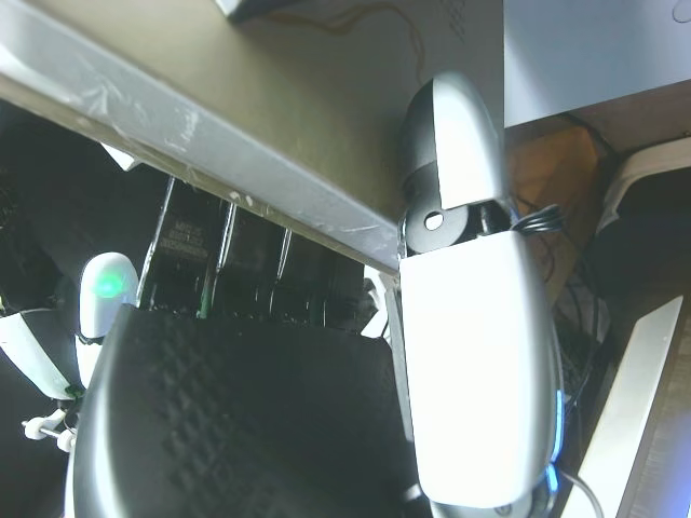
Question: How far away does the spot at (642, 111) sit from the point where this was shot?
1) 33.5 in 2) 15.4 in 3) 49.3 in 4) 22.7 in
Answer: 4

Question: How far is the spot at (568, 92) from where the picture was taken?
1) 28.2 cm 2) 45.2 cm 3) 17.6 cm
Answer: 1

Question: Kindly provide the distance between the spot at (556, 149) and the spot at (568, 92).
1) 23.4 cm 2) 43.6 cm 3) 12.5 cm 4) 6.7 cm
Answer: 2

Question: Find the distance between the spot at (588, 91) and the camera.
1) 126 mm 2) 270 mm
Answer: 2

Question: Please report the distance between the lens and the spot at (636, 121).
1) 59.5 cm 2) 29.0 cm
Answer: 1

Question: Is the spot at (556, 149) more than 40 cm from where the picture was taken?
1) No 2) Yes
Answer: 2

